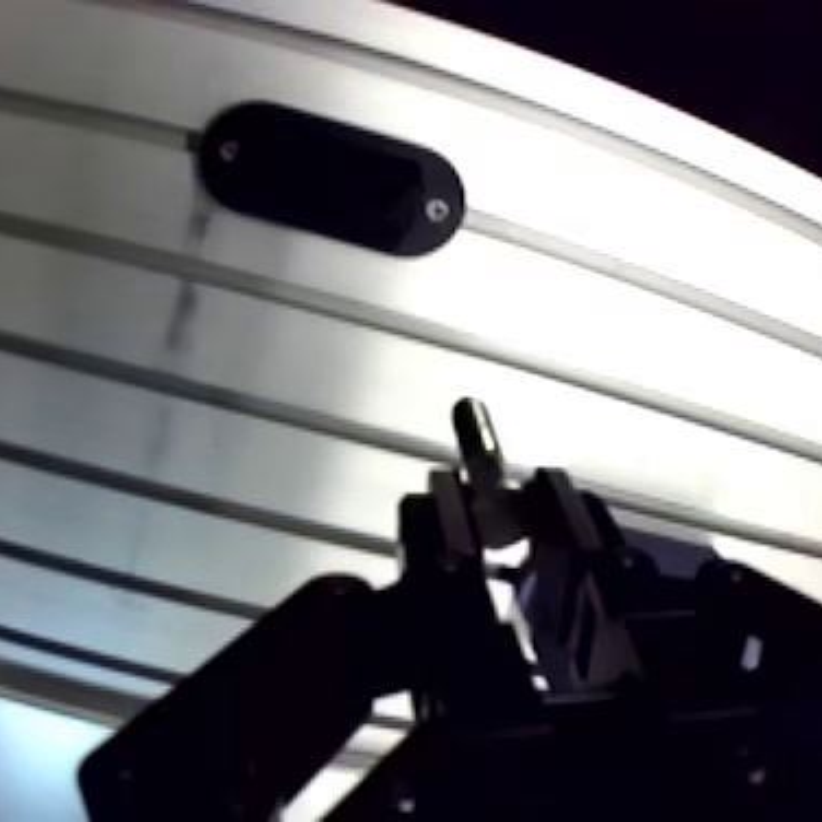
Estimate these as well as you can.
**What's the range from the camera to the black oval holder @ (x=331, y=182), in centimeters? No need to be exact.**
It's roughly 31 cm from the lens.

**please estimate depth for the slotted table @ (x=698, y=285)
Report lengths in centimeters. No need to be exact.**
The depth is 34 cm.

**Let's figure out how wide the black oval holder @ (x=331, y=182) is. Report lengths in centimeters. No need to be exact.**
I'd estimate 4 cm.

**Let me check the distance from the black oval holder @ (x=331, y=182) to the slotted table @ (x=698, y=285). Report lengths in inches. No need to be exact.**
Around 7 in, point to point.

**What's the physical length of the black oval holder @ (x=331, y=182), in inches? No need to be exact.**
Around 4 in, longest side.

